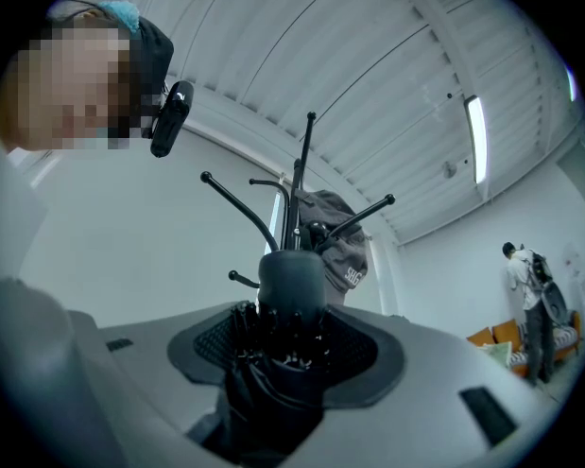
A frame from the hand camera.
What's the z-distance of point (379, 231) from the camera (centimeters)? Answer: 216.1
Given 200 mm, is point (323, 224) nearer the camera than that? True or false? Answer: False.
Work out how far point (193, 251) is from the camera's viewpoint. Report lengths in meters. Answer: 0.693
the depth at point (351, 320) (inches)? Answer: 3.0
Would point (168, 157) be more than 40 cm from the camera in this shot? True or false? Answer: True.
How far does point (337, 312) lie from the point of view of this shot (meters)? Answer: 0.090
